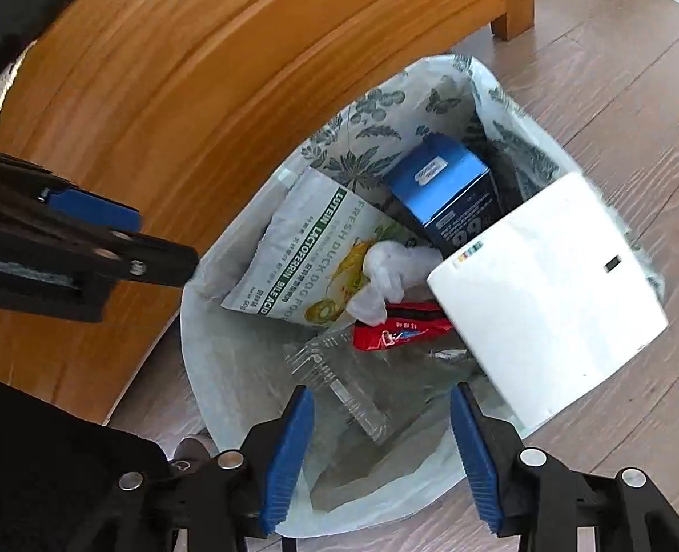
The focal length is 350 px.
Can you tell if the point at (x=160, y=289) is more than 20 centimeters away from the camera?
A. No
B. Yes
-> B
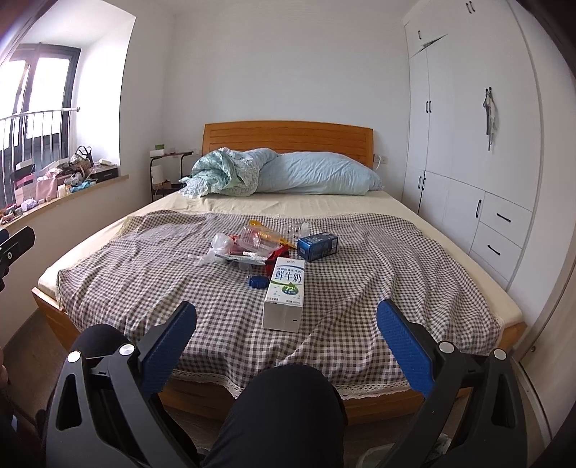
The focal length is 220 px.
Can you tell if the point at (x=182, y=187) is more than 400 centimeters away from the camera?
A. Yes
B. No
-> B
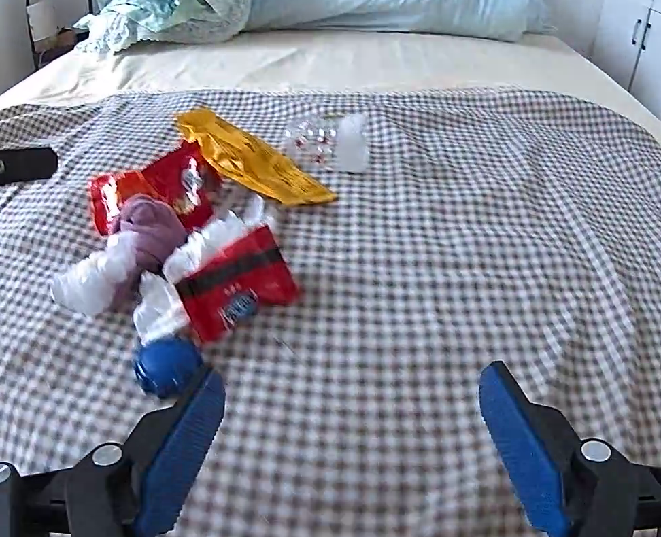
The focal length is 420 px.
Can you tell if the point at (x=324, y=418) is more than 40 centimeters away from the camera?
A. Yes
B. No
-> B
